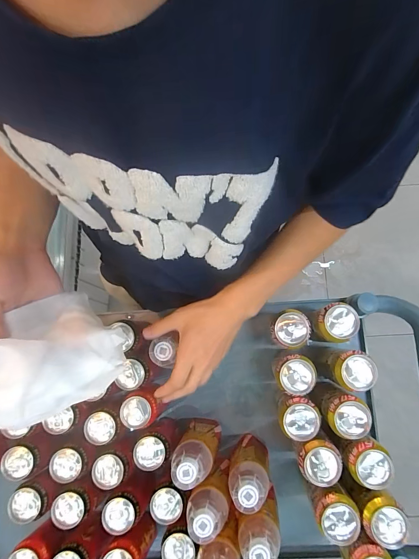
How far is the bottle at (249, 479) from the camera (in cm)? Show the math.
Edges: (249, 434), (249, 514)
True span ~ 13.8 cm
Apparent span = 514 - 434 = 80 px
Focal length ~ 300 px
Depth = focal length * true span / apparent span = 300 * 13.8 / 80 = 51.8 cm
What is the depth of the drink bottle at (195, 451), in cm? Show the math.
Edges: (205, 419), (183, 490)
True span ~ 13.0 cm
Apparent span = sqrt((205 - 183)**2 + (490 - 419)**2) = 74 px
Depth = focal length * true span / apparent span = 300 * 13.0 / 74 = 52.7 cm
